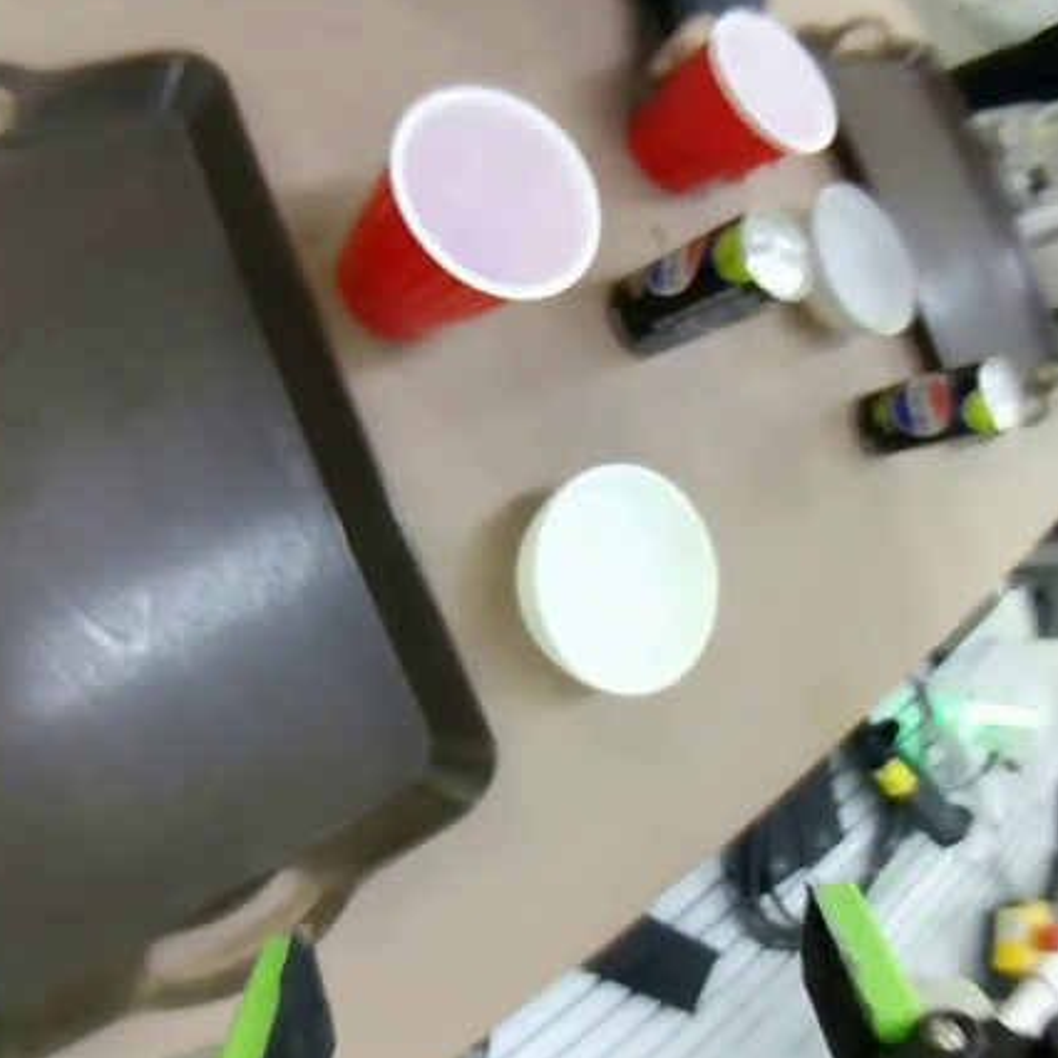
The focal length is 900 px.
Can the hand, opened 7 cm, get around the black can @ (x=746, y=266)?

yes

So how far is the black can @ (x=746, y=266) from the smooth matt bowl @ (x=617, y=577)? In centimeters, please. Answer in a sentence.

The black can @ (x=746, y=266) and the smooth matt bowl @ (x=617, y=577) are 16.5 cm apart.

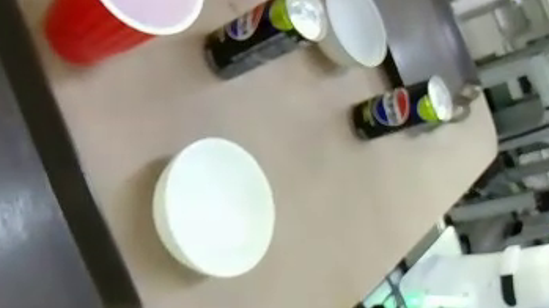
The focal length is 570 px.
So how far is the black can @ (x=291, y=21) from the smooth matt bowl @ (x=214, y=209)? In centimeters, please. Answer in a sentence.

The black can @ (x=291, y=21) and the smooth matt bowl @ (x=214, y=209) are 16.8 cm apart.

